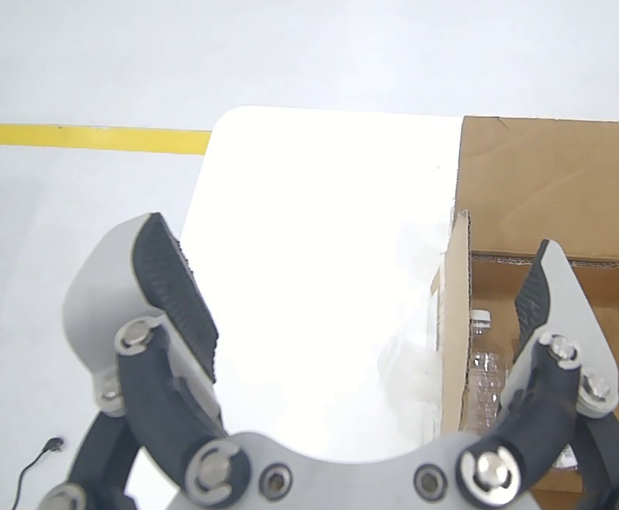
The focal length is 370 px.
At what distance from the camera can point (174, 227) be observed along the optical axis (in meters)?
1.273

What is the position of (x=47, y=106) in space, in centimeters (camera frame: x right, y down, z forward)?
(-107.4, -60.5, 153.9)

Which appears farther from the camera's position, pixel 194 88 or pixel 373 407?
pixel 194 88

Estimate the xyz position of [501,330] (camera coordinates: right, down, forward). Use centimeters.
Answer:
(23.8, 9.6, 43.5)

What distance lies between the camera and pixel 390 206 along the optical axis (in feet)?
1.685

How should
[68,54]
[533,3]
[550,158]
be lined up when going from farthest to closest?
1. [68,54]
2. [533,3]
3. [550,158]

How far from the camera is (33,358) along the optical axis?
1.243 metres

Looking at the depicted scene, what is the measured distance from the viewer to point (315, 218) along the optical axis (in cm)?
52.9

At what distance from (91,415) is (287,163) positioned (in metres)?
1.047

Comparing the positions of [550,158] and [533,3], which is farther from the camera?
[533,3]

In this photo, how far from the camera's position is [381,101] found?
4.172 ft

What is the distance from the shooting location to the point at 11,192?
1442 mm

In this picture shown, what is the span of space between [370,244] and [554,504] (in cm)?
35.3

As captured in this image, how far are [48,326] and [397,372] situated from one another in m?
1.245

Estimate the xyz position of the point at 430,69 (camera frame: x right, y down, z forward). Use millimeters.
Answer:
(449, -697, 1276)

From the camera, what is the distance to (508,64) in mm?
1227

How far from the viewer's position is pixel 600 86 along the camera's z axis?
1140 mm

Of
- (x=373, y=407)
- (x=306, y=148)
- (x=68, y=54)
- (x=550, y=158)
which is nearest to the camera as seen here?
(x=550, y=158)

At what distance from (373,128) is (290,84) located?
3.098 feet

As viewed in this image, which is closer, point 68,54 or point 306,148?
point 306,148

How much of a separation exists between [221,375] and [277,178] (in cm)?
28.5

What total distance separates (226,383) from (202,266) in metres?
0.163

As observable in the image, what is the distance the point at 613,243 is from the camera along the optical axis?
11.11 inches
